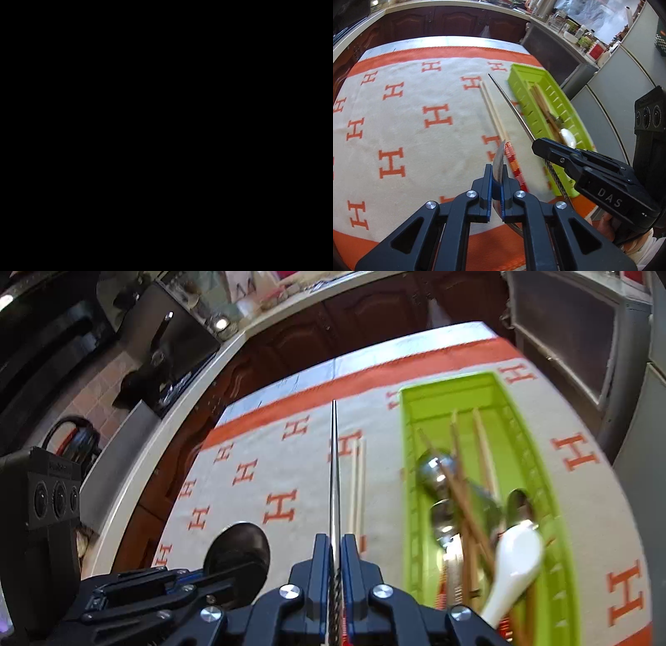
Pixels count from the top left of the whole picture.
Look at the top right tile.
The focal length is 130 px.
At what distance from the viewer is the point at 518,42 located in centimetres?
93.0

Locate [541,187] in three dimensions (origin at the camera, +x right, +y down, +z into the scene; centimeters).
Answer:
(6.9, 8.6, 20.3)

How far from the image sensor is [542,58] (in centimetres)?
78.7

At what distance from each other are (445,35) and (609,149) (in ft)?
4.01

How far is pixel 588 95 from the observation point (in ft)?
1.90

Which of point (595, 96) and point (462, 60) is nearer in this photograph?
point (462, 60)

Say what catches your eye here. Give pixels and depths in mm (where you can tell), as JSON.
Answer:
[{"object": "metal spoon", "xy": [499, 162]}, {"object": "chopstick", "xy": [512, 108]}, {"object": "green tray", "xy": [521, 91], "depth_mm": 257}]

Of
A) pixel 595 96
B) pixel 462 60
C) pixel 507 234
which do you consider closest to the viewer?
pixel 507 234

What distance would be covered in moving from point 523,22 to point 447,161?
1.14m

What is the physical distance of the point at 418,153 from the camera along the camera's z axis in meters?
0.16

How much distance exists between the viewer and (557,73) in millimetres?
713

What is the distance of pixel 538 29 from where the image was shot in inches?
28.13

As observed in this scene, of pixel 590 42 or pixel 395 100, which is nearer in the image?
pixel 395 100

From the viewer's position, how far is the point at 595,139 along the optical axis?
22.82 inches

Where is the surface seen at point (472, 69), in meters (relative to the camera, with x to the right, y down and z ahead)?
(-0.063, -0.159, 0.287)

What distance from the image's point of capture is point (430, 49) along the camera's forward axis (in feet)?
0.92
